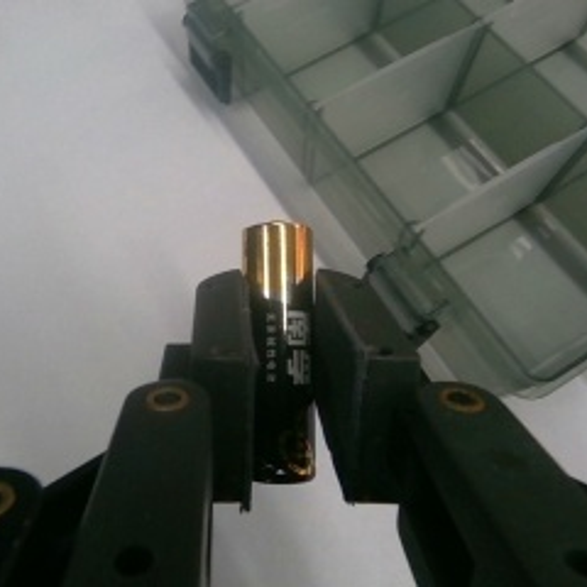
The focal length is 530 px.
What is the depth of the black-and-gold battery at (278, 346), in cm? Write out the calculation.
Actual size ≈ 4.9 cm
Endpoints: (277, 223), (280, 482)
Apparent size = √((280 − 277)² + (482 − 223)²) = 259 px
Depth = focal length × actual size / apparent size = 530 × 4.9 / 259 = 10.0 cm
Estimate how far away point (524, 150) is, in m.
0.18
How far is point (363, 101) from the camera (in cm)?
16.7
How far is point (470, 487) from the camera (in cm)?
5.5
